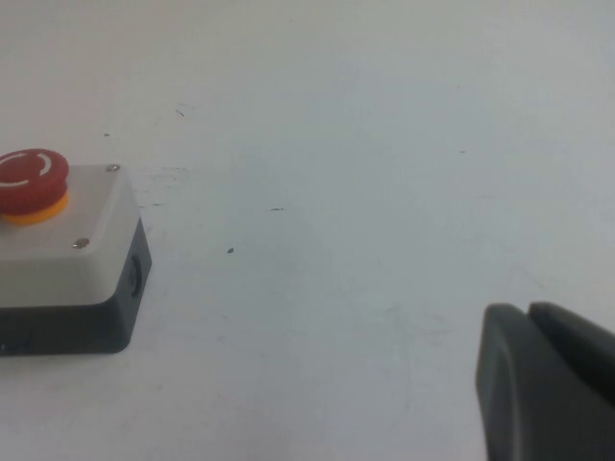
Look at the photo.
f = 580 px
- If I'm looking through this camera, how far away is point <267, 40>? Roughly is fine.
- Around 59 centimetres.
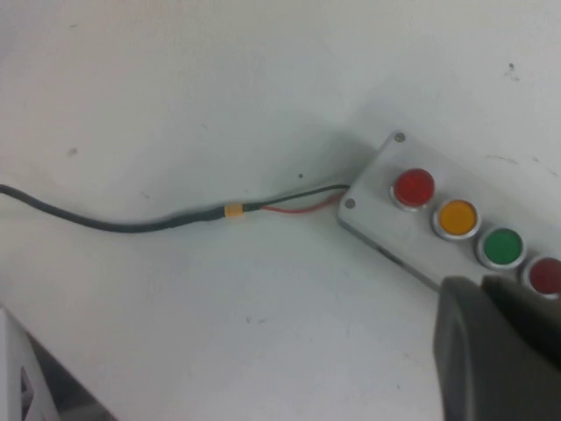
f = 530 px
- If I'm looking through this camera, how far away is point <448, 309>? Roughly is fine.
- Around 10 centimetres.
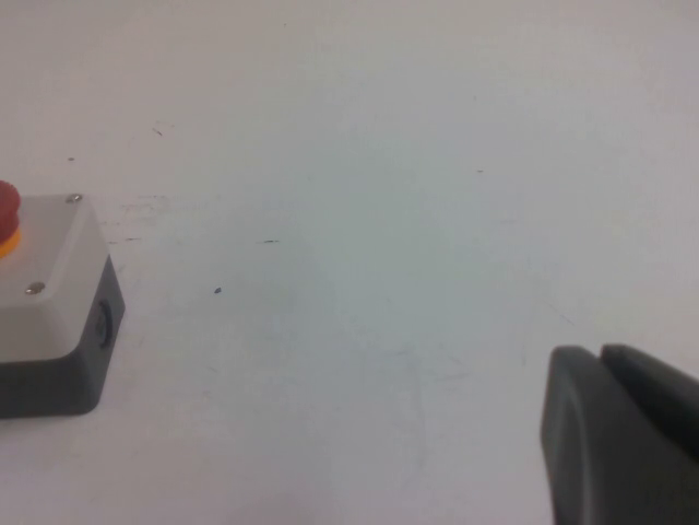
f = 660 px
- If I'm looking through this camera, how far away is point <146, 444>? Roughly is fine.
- Around 27 centimetres.
